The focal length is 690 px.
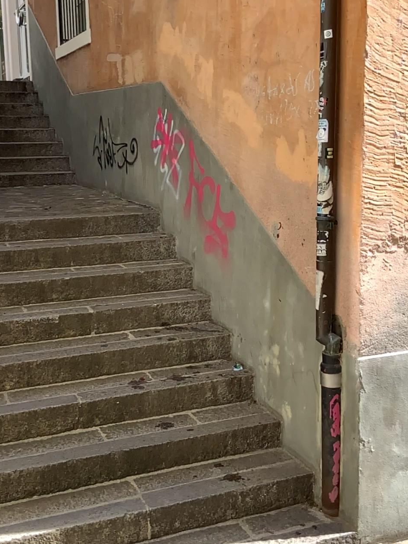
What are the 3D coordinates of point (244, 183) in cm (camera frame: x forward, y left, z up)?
(407, -24, 52)

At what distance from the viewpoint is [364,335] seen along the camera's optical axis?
10.7 feet

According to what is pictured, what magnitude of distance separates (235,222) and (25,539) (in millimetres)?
2139

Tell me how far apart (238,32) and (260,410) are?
2188mm

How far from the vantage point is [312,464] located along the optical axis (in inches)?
143

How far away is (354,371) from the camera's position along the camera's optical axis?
330 centimetres

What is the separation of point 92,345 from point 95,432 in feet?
2.07

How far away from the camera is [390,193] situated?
320 centimetres

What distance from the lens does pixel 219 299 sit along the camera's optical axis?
177 inches

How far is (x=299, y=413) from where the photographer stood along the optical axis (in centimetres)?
374

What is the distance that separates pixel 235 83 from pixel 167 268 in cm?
139

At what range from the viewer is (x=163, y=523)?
333 cm

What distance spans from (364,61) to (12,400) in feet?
8.06

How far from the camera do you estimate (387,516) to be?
11.4 ft

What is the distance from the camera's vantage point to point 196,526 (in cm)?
338

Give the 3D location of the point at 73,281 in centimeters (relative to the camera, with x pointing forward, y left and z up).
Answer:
(463, 88, -6)

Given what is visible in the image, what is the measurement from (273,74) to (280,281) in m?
1.12

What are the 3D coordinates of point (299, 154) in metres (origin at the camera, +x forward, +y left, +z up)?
(3.60, -0.50, 0.61)
